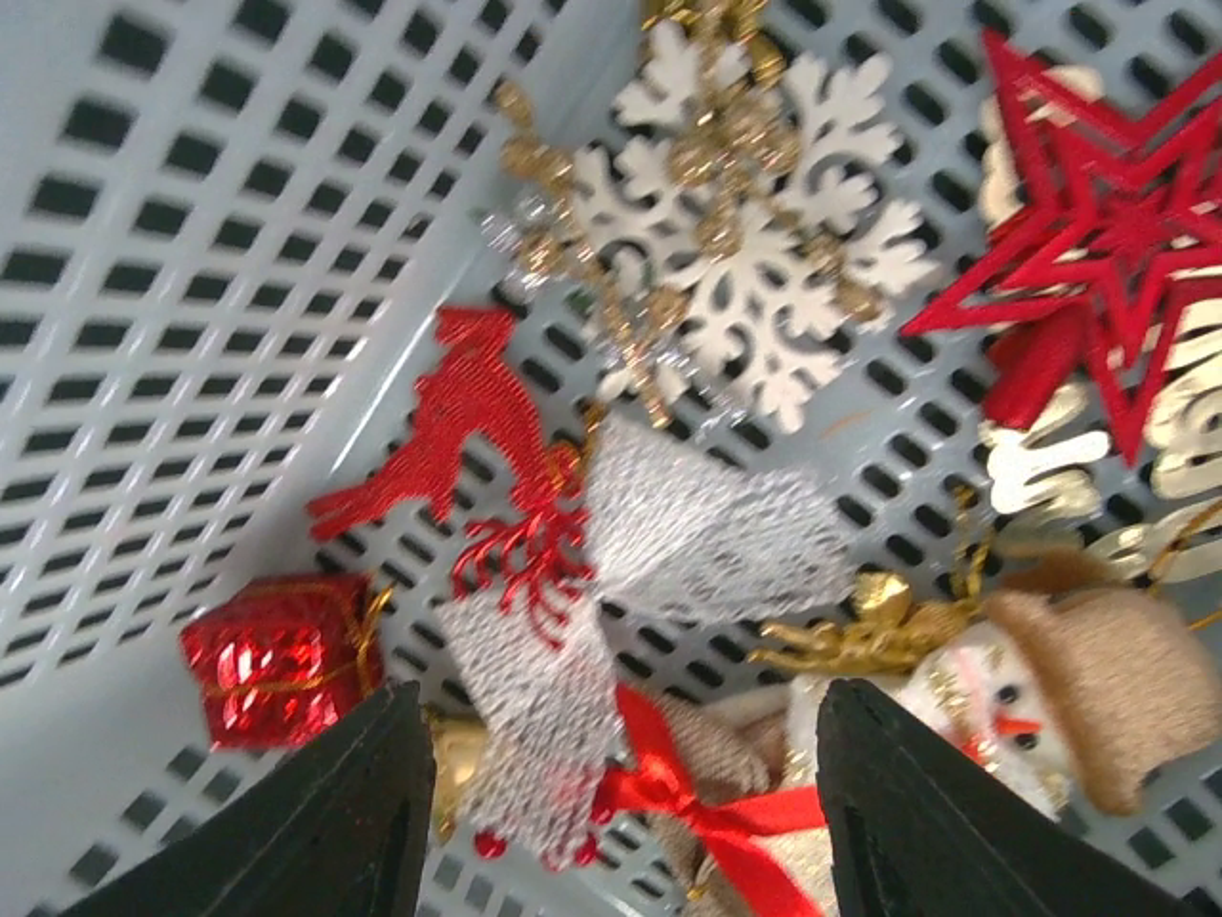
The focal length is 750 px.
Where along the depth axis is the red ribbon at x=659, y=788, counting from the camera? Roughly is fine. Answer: About 18cm.
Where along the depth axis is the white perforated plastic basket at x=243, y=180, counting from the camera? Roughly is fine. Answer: About 11cm.
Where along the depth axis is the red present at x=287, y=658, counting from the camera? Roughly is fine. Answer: About 17cm.
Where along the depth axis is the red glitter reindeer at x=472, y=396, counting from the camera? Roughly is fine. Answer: About 17cm.
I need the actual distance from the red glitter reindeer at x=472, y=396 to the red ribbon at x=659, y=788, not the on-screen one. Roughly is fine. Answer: Around 10cm.
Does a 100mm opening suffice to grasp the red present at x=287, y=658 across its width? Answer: Yep.
